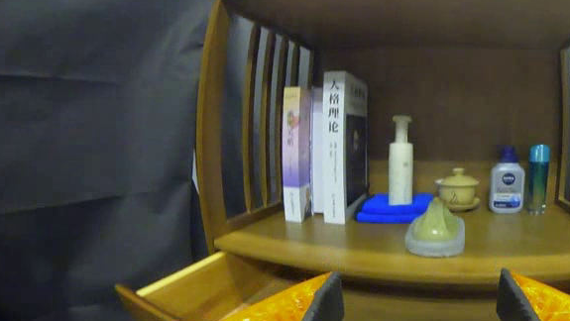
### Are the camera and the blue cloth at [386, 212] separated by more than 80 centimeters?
No

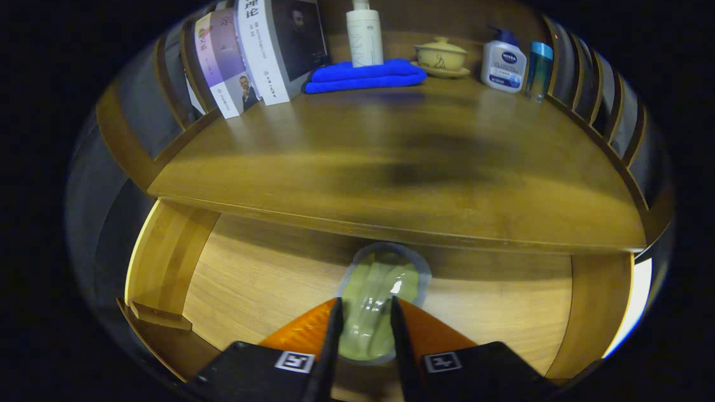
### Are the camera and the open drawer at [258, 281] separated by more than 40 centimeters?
No

